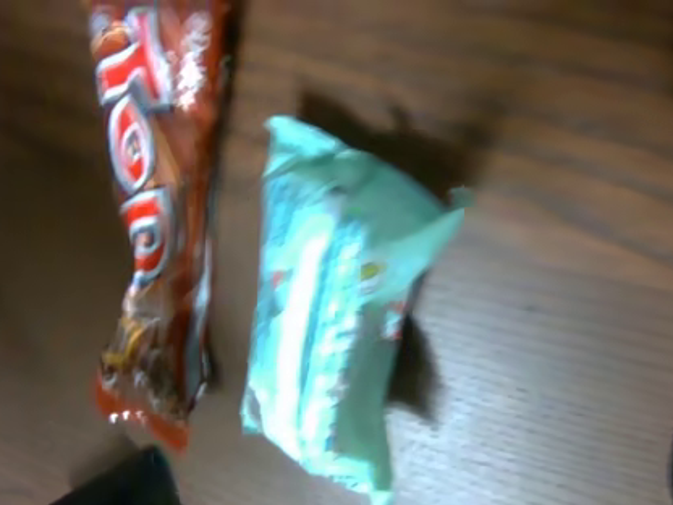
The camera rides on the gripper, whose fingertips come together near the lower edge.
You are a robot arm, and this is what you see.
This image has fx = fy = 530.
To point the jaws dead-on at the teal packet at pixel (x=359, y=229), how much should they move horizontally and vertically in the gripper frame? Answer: 0.014 meters left; 0.025 meters up
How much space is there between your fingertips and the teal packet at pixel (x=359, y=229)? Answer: around 0.075 meters
